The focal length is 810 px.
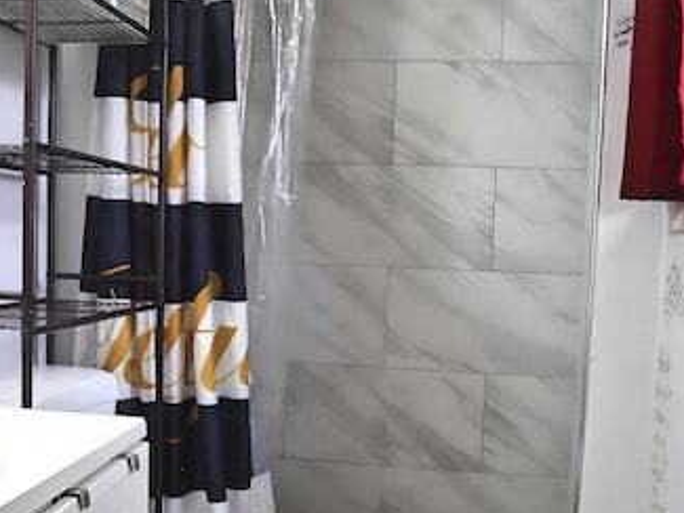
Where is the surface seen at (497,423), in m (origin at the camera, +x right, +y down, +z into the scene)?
(0.48, 0.52, 2.48)

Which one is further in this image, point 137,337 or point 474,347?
point 474,347

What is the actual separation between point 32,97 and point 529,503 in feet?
6.11

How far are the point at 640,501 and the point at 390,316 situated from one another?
1006 millimetres

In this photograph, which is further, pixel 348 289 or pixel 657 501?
pixel 348 289

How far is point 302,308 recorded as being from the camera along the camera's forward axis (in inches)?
100

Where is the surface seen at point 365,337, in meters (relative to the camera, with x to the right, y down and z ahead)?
(0.07, 0.26, 2.53)

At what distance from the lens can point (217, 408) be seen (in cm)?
193

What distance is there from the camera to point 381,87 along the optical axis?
2510 mm

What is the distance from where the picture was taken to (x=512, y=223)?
2.47 meters

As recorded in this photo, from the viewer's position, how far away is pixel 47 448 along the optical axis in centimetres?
99

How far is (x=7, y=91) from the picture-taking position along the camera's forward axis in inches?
71.9

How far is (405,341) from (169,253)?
0.90m

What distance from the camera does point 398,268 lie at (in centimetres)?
252

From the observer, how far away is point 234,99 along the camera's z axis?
1.95m

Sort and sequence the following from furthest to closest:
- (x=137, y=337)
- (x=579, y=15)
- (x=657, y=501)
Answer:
(x=579, y=15)
(x=137, y=337)
(x=657, y=501)

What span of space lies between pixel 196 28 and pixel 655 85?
102cm

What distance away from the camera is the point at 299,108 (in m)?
2.20

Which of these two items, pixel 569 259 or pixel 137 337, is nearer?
pixel 137 337

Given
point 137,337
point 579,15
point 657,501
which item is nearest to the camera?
point 657,501

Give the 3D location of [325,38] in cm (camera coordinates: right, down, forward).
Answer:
(-5, -66, 253)

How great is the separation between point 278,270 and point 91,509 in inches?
49.9

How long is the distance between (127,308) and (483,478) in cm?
131
